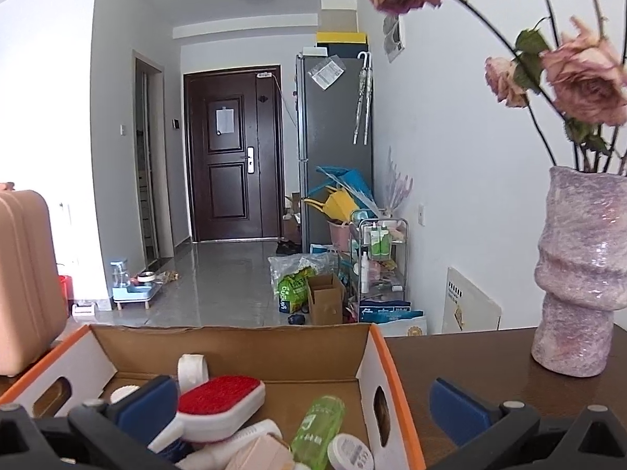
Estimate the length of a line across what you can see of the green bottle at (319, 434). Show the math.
Actual span ≈ 2.9 cm
Edge pixels: (298, 427), (332, 439)
Apparent span = sqrt((332 - 298)^2 + (439 - 427)^2) = 36 px
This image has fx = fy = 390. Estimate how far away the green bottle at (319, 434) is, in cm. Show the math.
Depth = focal length * actual span / apparent span = 390 * 2.9 / 36 = 31.4 cm
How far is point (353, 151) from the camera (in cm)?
275.7
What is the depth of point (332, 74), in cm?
253.7
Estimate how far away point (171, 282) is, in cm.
322.5
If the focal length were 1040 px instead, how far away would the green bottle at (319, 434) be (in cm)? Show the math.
Depth = focal length * actual span / apparent span = 1040 * 2.9 / 36 = 83.8 cm
